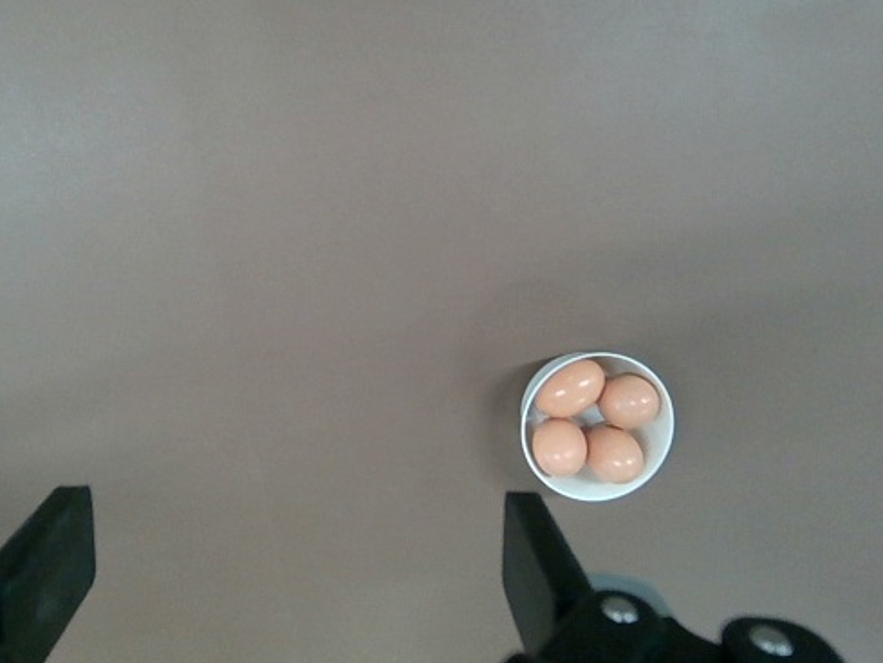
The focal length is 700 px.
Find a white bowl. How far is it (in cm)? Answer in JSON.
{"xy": [654, 438], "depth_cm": 54.7}
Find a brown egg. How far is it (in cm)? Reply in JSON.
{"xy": [629, 401], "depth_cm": 53.1}
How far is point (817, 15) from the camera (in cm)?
54.4
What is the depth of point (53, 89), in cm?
54.2
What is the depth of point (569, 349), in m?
0.575
